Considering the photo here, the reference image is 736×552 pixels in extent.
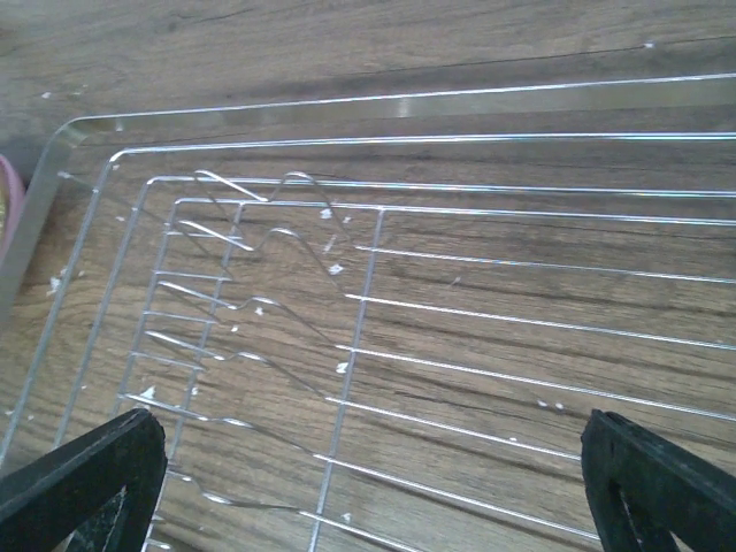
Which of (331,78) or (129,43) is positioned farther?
(129,43)

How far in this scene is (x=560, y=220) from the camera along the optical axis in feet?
0.858

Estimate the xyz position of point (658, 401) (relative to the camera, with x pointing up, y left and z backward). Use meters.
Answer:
(-0.062, -0.144, -0.219)

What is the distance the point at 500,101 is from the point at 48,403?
0.406 m

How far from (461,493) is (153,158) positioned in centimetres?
37.3

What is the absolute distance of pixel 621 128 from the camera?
26.4 centimetres

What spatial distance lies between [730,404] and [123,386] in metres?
0.381

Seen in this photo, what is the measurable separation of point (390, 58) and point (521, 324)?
0.226m

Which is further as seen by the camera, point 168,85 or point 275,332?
point 168,85

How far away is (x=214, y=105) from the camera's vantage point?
39.8 cm

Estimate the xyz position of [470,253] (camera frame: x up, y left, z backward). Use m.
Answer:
(0.014, -0.064, -0.275)

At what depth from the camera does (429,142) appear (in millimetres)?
305

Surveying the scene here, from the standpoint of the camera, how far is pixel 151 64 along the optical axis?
0.451 metres

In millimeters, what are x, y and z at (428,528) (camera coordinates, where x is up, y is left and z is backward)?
(-136, -34, -239)

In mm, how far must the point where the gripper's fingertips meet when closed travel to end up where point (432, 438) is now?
171

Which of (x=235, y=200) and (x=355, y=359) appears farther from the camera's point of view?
(x=235, y=200)

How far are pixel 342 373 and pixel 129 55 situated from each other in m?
0.420

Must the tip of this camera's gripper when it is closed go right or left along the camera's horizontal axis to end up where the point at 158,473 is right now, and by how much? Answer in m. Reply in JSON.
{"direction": "left", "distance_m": 0.045}

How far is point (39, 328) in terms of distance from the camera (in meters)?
0.396

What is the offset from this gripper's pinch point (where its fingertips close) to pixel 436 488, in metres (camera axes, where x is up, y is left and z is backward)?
(-0.082, -0.037, -0.149)

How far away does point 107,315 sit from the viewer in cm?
37.0

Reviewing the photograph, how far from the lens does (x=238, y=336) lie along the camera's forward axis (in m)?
0.318

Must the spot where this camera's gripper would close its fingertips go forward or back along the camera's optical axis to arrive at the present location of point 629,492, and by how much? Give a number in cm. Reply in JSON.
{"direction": "back", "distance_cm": 1.7}

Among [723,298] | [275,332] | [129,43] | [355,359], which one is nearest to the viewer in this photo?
[723,298]

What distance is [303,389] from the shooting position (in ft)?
0.948

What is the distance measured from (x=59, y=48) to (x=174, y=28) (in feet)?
0.594

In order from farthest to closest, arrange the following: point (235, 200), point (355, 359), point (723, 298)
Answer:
1. point (235, 200)
2. point (355, 359)
3. point (723, 298)
